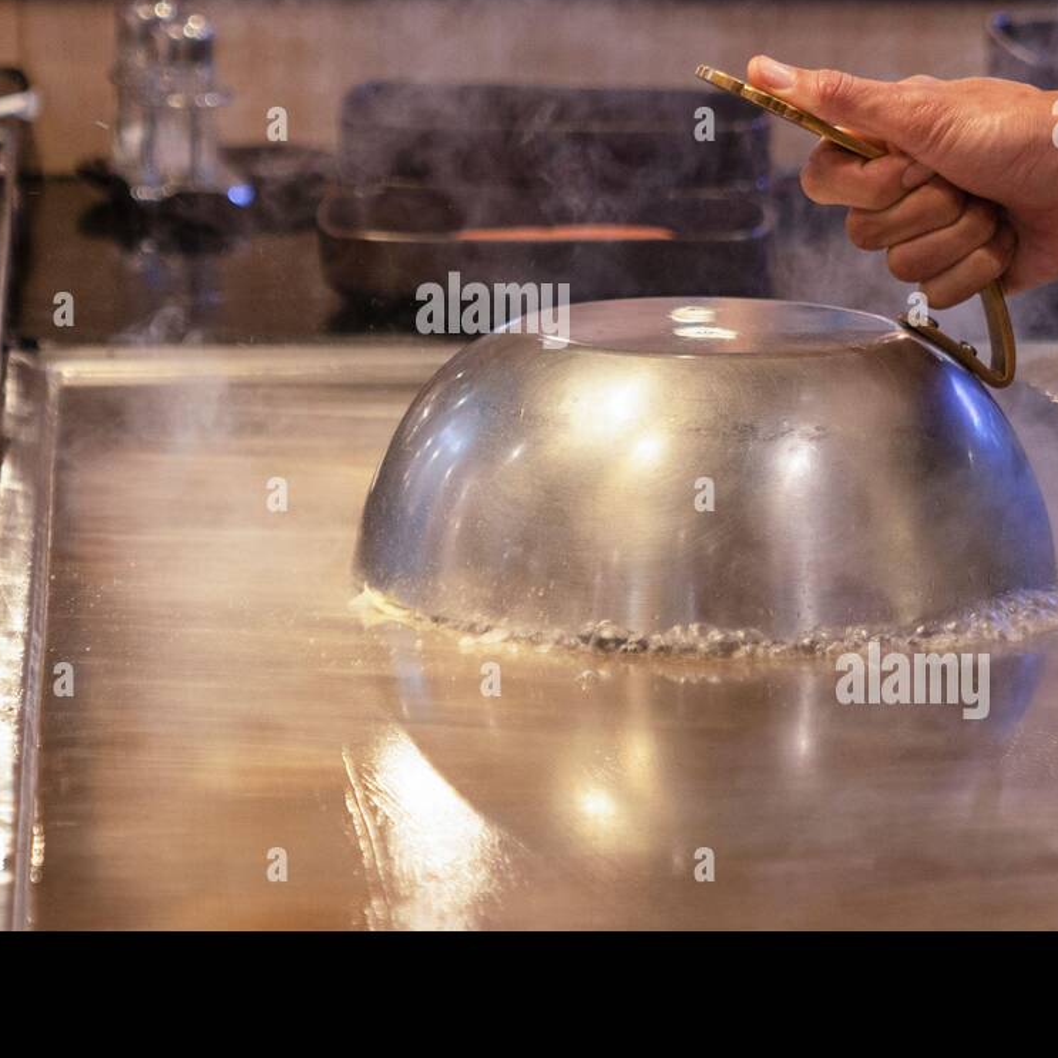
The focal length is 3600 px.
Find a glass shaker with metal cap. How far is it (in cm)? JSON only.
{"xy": [170, 74], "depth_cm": 191.5}
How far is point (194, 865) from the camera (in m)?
1.126
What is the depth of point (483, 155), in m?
1.726
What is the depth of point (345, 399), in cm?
160.9
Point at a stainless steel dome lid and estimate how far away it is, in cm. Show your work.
Position in the image: (704, 474)
Edge pixels: (370, 486), (1031, 474)
Span in the image = √((1031 − 370)² + (486 − 474)²) = 661 px
Real span ≈ 23.6 cm
Distance = focal length × real span ÷ span in the image = 3600 × 23.6 ÷ 661 = 128.5 cm
